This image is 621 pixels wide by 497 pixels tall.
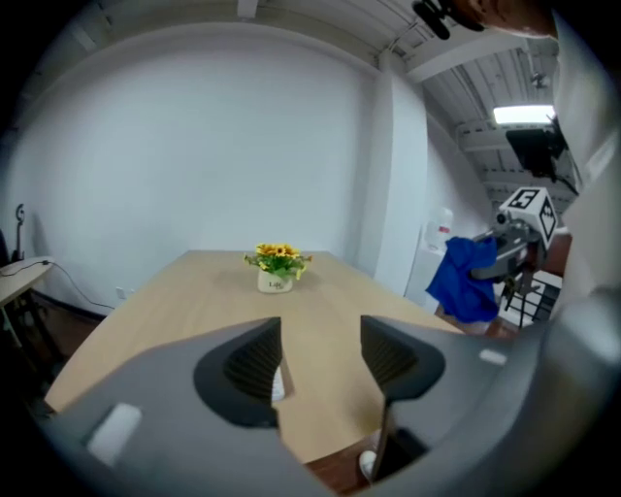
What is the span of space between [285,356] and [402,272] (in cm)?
110.6

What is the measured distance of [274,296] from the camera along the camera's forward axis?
423 millimetres

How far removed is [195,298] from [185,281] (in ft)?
0.408

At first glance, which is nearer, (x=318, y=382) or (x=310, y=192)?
(x=318, y=382)

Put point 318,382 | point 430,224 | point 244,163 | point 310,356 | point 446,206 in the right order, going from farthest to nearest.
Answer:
point 446,206 → point 430,224 → point 244,163 → point 310,356 → point 318,382

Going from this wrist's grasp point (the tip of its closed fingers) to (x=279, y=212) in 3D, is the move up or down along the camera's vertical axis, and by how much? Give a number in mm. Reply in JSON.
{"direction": "up", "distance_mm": 269}

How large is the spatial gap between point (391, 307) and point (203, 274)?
0.675 meters

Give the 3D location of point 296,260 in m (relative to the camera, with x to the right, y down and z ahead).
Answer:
(-0.048, 0.042, 0.445)

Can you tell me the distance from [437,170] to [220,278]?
2209 mm

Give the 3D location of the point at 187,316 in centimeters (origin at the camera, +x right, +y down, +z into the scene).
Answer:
(-29.6, 16.7, 26.6)

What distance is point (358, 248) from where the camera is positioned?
108.6 centimetres

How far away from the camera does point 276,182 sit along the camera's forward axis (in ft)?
2.731

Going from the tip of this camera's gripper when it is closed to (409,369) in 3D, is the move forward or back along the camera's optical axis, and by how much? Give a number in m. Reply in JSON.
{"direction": "back", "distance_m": 0.057}

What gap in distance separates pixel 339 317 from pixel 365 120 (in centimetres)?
134.2

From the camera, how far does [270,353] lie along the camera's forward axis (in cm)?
9.1

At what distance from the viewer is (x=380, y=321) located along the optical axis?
94mm

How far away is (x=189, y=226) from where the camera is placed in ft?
2.356

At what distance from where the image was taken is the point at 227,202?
0.768 meters

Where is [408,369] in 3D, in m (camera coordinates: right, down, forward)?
(0.050, 0.064, 0.055)

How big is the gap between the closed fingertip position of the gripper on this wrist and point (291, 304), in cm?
31.1

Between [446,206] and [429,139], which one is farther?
[446,206]

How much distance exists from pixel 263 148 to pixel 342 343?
3.269 ft

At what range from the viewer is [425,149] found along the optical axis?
34.67 inches

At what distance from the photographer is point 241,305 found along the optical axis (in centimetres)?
35.7

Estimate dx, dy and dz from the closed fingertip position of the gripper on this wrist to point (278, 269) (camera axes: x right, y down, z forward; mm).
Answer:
(-106, 13, 312)

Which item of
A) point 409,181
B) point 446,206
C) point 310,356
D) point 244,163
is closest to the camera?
point 310,356

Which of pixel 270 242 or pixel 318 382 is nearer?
pixel 318 382
